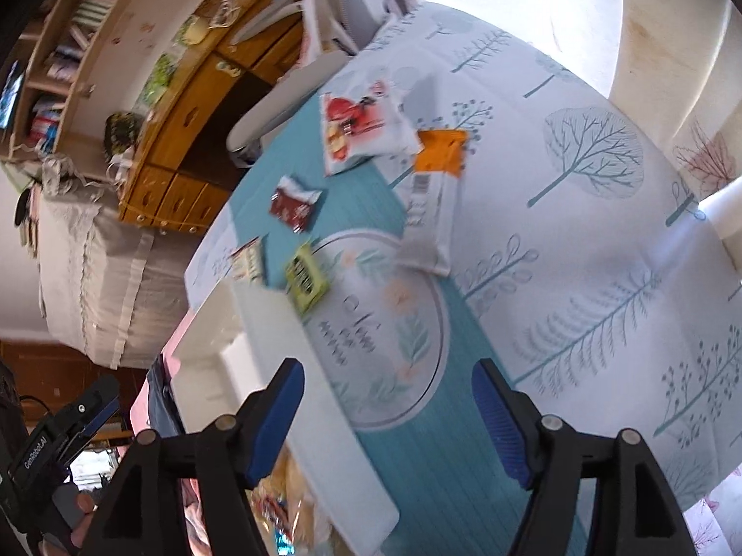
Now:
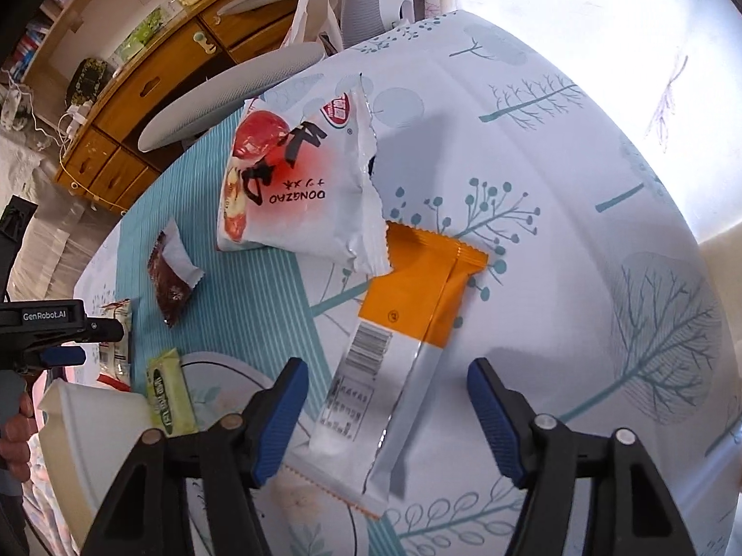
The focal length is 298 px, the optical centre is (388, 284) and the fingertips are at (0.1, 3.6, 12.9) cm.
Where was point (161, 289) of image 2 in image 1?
[291, 213]
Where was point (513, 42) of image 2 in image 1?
[463, 17]
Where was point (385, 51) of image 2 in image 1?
[388, 46]
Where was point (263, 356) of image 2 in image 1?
[367, 219]
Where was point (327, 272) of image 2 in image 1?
[393, 166]
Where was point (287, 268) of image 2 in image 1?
[370, 170]
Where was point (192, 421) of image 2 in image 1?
[325, 279]
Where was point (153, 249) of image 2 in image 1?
[273, 199]
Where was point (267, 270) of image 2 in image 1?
[359, 175]
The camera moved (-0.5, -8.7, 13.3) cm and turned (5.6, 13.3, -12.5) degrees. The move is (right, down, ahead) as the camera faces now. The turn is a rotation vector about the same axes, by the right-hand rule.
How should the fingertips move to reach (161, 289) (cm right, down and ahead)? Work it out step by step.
Match in image 1: (291, 213)
Lens distortion: too large to triangulate
Depth by eye ≈ 17.1 cm
Right of the camera ≈ -16.5 cm
Down from the camera ≈ 0.3 cm
Offset = (right, down, depth) - fingertips = (-16.5, 0.3, 17.1) - (0.1, 3.6, 12.9) = (-16.6, -3.3, 4.2) cm
Between the fingers? no
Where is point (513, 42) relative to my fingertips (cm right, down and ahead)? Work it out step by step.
Match in image 1: (463, 17)
Lens distortion: too large to triangulate
Depth by eye ≈ 16.7 cm
Right of the camera ≈ 10.3 cm
Down from the camera ≈ -19.9 cm
Offset = (right, down, depth) - fingertips = (10.3, -19.9, 16.7) - (0.1, 3.6, 12.9) = (10.2, -23.5, 3.8) cm
Between the fingers? no
